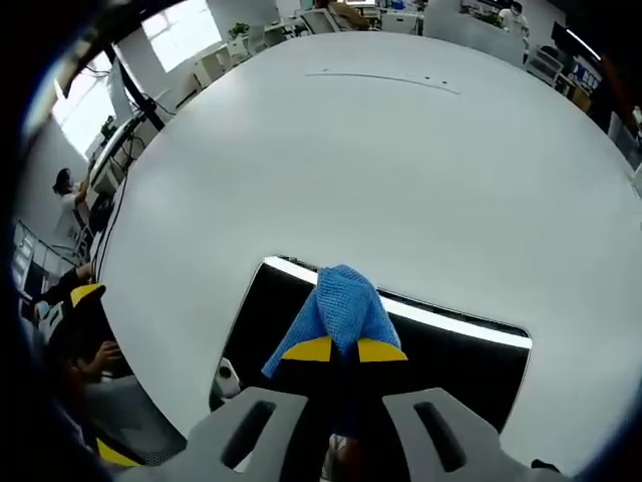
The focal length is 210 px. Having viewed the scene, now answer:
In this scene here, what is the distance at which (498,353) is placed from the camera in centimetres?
10.0

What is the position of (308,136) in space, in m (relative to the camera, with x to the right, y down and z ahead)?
(-0.029, -0.131, 0.233)

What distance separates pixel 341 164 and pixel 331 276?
0.441 ft

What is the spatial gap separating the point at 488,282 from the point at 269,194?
8.36 inches

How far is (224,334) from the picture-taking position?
0.146 meters

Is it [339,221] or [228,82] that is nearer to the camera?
[339,221]

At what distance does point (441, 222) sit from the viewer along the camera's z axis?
159mm

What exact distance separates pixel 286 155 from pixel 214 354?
0.217 metres

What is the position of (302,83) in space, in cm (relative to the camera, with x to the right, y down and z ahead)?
(-5.8, -31.0, 32.2)

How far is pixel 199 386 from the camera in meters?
0.127

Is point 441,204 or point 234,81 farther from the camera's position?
point 234,81

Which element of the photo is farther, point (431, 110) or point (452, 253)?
point (431, 110)

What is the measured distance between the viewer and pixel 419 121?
223 mm

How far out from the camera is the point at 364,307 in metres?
0.104

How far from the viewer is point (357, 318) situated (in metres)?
0.100

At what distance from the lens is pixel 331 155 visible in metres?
0.211

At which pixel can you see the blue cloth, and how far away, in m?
[341, 306], 0.101 m

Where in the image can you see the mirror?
[451, 351]

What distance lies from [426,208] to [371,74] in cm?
32.7

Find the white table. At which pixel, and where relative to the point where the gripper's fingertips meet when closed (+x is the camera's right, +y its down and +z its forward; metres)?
[351, 161], offset (0.008, -0.139, 0.076)
